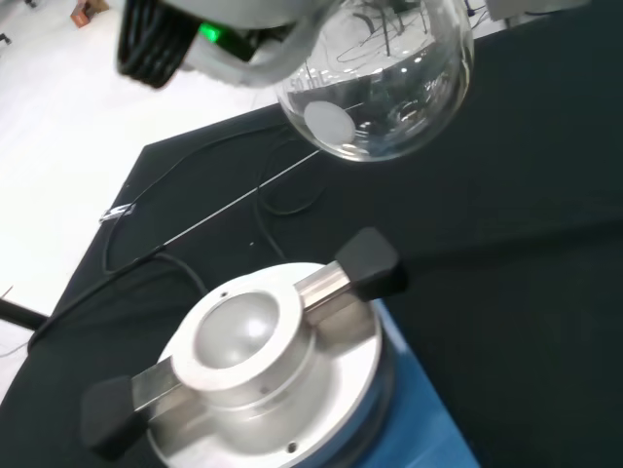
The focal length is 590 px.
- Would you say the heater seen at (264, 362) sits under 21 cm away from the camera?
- No.
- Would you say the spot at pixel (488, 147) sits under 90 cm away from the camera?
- Yes.
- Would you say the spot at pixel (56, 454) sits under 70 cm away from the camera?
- Yes.
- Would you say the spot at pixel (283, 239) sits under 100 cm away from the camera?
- Yes.
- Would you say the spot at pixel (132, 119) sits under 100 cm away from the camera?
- No.
